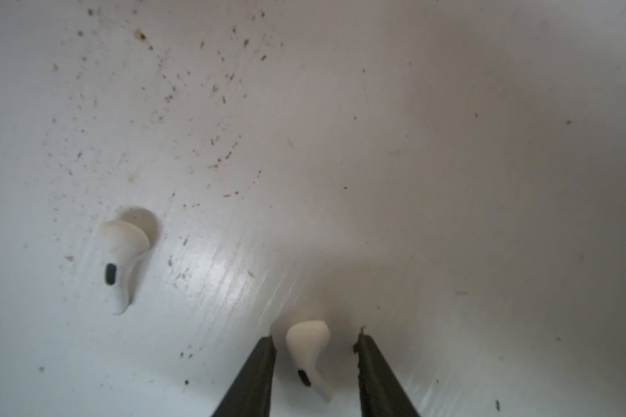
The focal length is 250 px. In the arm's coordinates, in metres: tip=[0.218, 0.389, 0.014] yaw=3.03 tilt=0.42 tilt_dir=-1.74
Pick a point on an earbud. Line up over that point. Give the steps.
Earbud: at (308, 335)
Where the gripper would land: (312, 351)
Gap right in the image ≈ -0.002 m
Gap up in the image ≈ 0.006 m
Image right, in the arm's axes = (cos(yaw), sin(yaw)) = (cos(3.03), sin(3.03)) = (-0.994, 0.111)
Image up, in the arm's axes = (-sin(yaw), cos(yaw)) = (-0.111, -0.994)
Move = gap right × image right + gap up × image up = -0.002 × (-0.994, 0.111) + 0.006 × (-0.111, -0.994) = (0.001, -0.006) m
Target = tip + move = (0.218, 0.389) + (0.001, -0.006) = (0.219, 0.383) m
Length of the move = √(0.001² + (-0.006)²) = 0.006 m
Lined up to begin with (within 0.02 m)? 0.006 < 0.02, so yes
